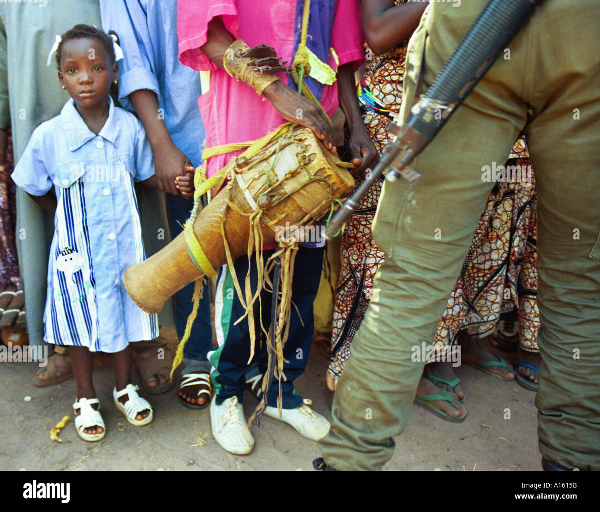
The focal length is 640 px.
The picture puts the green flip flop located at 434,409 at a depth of 7.1 feet.
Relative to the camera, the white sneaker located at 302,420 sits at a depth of 6.7 feet.
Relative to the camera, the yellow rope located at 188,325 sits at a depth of 6.4 feet.
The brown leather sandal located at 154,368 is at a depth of 7.5 feet.
